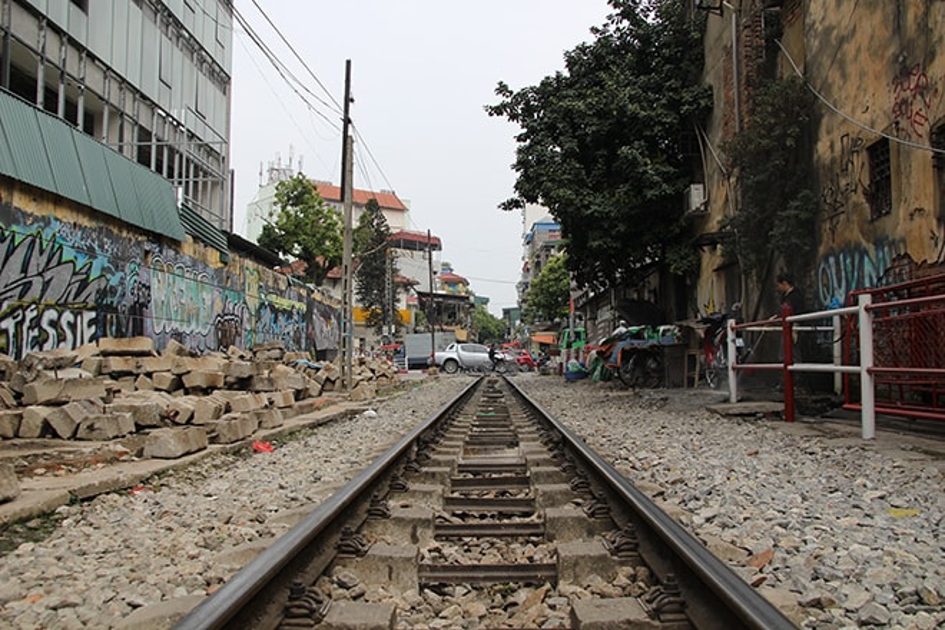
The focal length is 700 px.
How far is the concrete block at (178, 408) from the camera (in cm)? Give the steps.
Endpoints: (164, 409), (194, 409)
Real size ≈ 32.8 cm
Apparent size = 194 - 164 = 30 px
Depth = focal length * real size / apparent size = 700 * 32.8 / 30 = 765.3 cm
